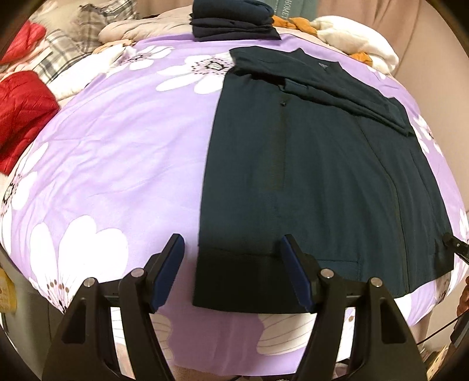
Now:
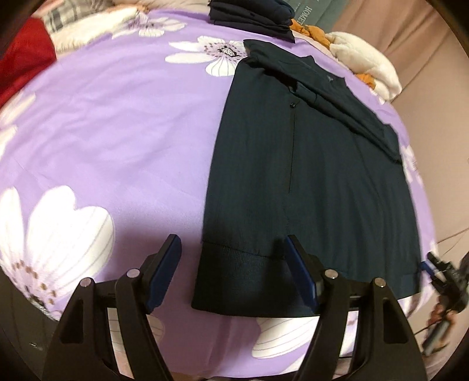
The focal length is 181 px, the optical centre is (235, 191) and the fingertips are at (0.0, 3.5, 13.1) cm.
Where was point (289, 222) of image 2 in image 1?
[282, 219]
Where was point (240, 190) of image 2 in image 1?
[230, 196]
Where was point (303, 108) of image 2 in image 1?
[294, 103]
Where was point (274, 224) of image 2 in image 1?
[264, 223]
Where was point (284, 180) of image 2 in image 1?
[276, 178]
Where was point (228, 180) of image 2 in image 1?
[219, 188]
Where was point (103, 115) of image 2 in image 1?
[109, 152]
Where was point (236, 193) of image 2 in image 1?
[227, 199]
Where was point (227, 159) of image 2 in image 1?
[217, 170]
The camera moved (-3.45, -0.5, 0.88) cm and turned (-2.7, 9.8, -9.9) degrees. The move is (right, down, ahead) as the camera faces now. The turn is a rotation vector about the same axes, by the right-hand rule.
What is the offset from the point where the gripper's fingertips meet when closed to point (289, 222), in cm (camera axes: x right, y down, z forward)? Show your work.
In image 1: (282, 219)
Lens distortion: small
Without the rotation = (282, 219) rotated by (2.7, -9.8, 9.9) degrees = (245, 214)
Disparity in x = 245 - 289 = -44 px
Pixels from centre = 245 - 235 = 10 px
Depth = (focal length * move right - pixels from centre * move ahead) / disparity = (181 * (-3.45) - 10 * 0.88) / (-44) = (-624.45 - 8.8) / (-44) = -633.25 / (-44) = 14.4 cm
Right of the camera: about 4.5 cm
Down from the camera: about 2.6 cm
From the fingertips = (right, down, depth) - fingertips = (4.5, 2.6, 14.4) - (0.0, 3.5, 13.1) = (4.5, -0.9, 1.3) cm
Between the fingers? maybe
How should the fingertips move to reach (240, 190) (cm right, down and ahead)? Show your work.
In image 1: (230, 196)
Lens distortion: small
Without the rotation = (230, 196) rotated by (2.7, -9.8, 9.9) degrees = (199, 184)
Disparity in x = 199 - 240 = -41 px
Pixels from centre = 199 - 235 = -36 px
Depth = (focal length * move right - pixels from centre * move ahead) / disparity = (181 * (-3.45) - (-36) * 0.88) / (-41) = (-624.45 - (-31.68)) / (-41) = -592.77 / (-41) = 14.5 cm
Right of the camera = (x - centre x) * depth / focal length = (240 - 235) * 14.5 / 181 = 0.4 cm
Down from the camera = (y - centre y) * depth / focal length = (190 - 191) * 14.5 / 181 = -0.1 cm
From the fingertips = (right, down, depth) - fingertips = (0.4, -0.1, 14.5) - (0.0, 3.5, 13.1) = (0.4, -3.6, 1.4) cm
Between the fingers? no
